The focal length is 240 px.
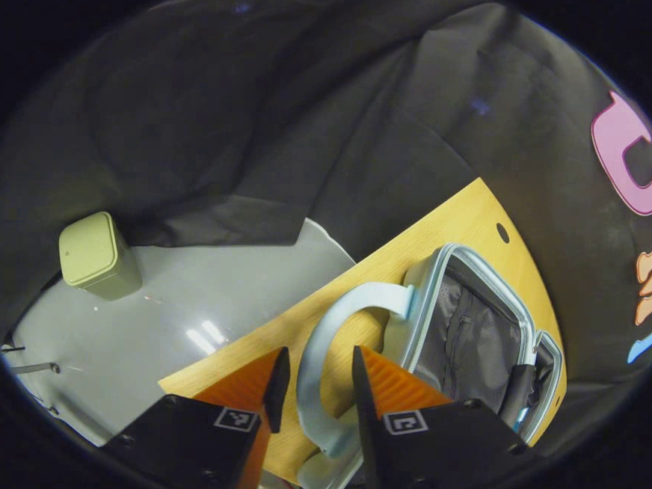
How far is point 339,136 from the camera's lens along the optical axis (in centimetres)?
58.6

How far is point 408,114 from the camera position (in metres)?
0.538

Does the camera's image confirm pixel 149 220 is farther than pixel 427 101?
Yes

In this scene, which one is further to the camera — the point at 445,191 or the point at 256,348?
the point at 445,191

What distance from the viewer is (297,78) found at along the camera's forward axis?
1.205ft

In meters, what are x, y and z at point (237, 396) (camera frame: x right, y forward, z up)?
(-0.038, 0.076, -0.072)

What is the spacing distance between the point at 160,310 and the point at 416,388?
36.64 inches

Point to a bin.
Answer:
[98, 256]

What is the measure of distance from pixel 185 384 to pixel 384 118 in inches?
29.15

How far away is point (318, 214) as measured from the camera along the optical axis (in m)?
0.993

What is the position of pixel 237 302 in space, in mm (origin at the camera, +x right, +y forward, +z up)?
(-332, 826, -243)

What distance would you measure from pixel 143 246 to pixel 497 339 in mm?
1082

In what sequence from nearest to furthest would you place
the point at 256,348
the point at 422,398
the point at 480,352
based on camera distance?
the point at 422,398
the point at 256,348
the point at 480,352

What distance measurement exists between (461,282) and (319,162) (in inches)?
22.53

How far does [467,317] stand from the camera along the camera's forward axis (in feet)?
0.671

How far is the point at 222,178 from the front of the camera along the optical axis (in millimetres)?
555

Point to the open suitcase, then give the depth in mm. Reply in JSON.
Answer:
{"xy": [473, 332], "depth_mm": 199}

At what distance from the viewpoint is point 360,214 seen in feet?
2.920

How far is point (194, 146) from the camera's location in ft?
1.355
